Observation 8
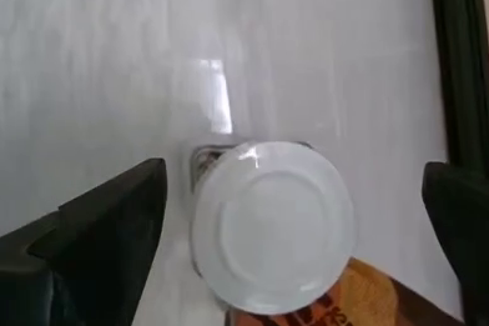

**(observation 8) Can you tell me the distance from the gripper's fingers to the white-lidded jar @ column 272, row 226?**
approximately 0.015 m

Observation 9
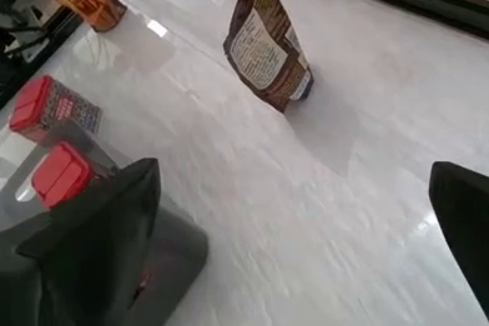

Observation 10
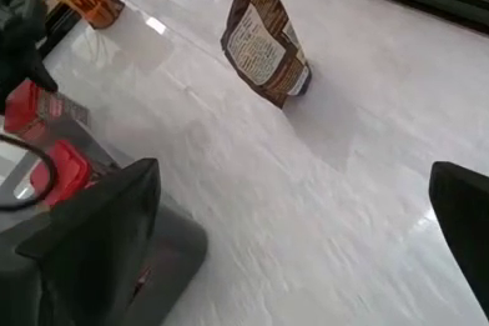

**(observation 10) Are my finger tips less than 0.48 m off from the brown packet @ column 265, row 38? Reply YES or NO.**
YES

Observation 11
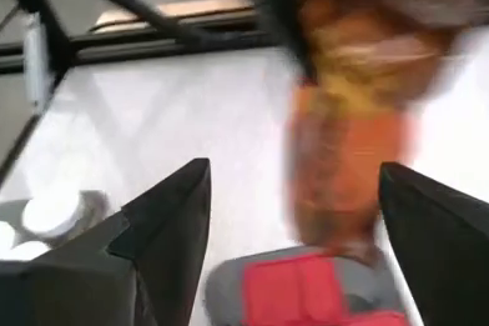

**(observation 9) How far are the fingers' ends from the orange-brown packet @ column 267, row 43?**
approximately 0.229 m

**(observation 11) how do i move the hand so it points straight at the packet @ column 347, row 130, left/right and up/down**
0.018 m right and 0.003 m up

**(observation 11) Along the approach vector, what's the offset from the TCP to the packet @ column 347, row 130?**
approximately 0.024 m

